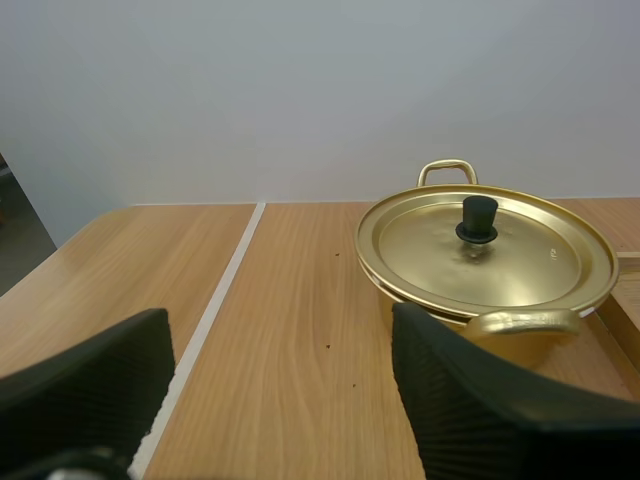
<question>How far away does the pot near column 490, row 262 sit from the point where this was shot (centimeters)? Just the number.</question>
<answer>25.0</answer>
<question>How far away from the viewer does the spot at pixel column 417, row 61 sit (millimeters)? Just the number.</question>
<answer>400</answer>
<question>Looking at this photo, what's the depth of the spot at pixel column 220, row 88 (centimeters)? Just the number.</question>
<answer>43.6</answer>
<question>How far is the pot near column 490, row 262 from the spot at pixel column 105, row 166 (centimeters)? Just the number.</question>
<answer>48.2</answer>
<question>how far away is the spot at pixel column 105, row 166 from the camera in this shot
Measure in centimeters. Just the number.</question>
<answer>50.4</answer>
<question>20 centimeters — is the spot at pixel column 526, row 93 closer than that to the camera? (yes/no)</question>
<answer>No.</answer>
